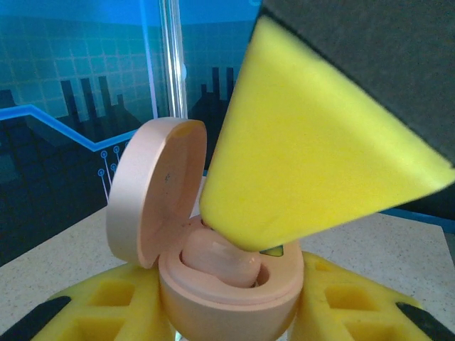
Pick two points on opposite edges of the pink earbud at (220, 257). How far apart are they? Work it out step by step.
Physical size ≈ 1.9 cm
Edges: (185, 241), (257, 274)
Apparent size = √((257 − 185)² + (274 − 241)²) = 79 px
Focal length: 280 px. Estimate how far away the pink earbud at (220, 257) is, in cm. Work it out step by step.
Distance = focal length × physical size / apparent size = 280 × 1.9 / 79 = 6.7 cm
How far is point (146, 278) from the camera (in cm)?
6.7
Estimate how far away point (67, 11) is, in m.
0.515
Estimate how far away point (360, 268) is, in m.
0.461
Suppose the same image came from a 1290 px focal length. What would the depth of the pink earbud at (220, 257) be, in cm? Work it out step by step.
Distance = focal length × physical size / apparent size = 1290 × 1.9 / 79 = 31.0 cm
